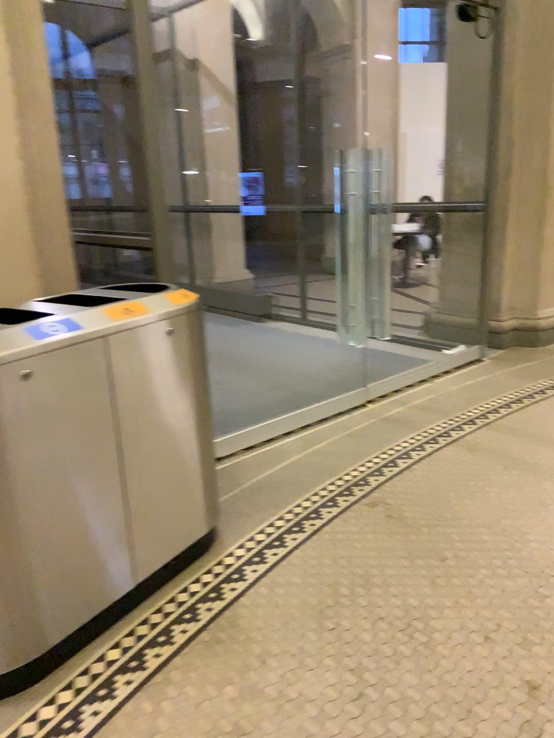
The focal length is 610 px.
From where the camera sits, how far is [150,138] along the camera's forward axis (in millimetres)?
2586

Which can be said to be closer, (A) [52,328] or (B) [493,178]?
(A) [52,328]

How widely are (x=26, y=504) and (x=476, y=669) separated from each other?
1.34 metres

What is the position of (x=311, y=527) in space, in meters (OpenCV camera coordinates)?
(0.15, 0.68, 2.49)

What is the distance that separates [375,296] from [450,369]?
93 cm

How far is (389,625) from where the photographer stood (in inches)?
75.4

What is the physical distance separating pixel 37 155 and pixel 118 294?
0.75m

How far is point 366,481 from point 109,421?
4.58 feet

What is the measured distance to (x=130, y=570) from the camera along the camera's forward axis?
2055mm

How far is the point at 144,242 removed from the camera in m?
2.66

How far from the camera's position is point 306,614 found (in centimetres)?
199

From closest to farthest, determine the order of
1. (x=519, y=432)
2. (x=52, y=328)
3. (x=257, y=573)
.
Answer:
(x=52, y=328) < (x=257, y=573) < (x=519, y=432)

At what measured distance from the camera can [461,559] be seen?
223cm

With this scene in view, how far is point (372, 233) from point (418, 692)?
2.68 meters

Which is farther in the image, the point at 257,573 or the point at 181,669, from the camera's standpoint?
the point at 257,573

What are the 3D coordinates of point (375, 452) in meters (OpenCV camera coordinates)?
(0.51, 0.47, 3.14)

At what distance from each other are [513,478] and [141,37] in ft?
8.14

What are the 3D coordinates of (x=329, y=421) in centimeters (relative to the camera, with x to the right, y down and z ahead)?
(31, 35, 359)

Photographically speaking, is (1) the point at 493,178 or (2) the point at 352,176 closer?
(2) the point at 352,176

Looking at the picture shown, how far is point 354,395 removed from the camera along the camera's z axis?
3844 millimetres

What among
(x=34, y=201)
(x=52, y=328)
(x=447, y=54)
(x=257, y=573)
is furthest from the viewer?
(x=447, y=54)

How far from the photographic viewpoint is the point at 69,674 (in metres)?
1.78

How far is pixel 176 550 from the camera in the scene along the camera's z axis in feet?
7.38
